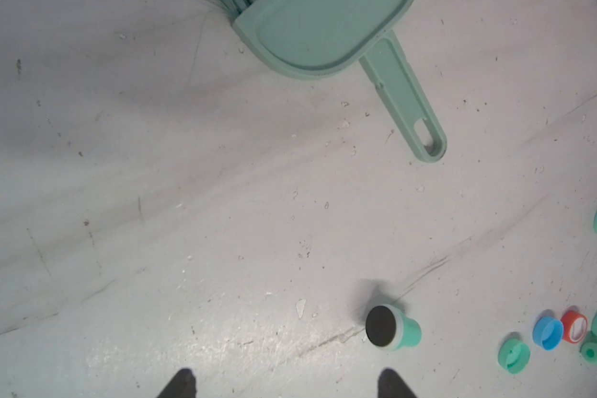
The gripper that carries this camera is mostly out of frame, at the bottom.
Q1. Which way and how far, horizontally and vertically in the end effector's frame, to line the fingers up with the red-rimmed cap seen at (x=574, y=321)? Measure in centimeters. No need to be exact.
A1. right: 25 and down: 13

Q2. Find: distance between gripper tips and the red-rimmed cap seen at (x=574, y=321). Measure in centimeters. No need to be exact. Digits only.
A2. 32

